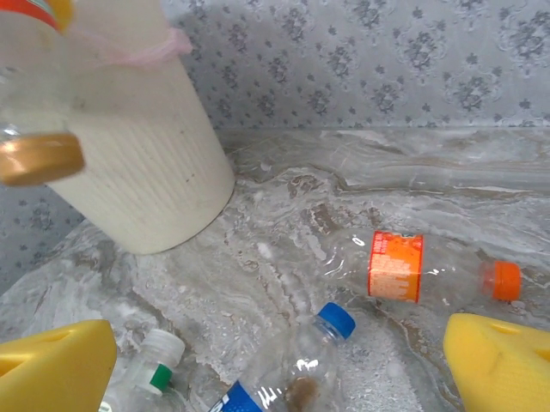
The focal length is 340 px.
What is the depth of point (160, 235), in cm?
46.3
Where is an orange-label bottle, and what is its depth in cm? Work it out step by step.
Position in the image: (397, 266)
Edges: (391, 298), (399, 234)
Size in the image = √((399 − 391)² + (298 − 234)²) = 64 px
Real size ≈ 5.4 cm
Depth = focal length × real size / size in the image = 340 × 5.4 / 64 = 28.7 cm
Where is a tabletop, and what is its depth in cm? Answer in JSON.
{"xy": [284, 196], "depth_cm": 47.7}
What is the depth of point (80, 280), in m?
0.512
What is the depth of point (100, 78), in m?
0.330
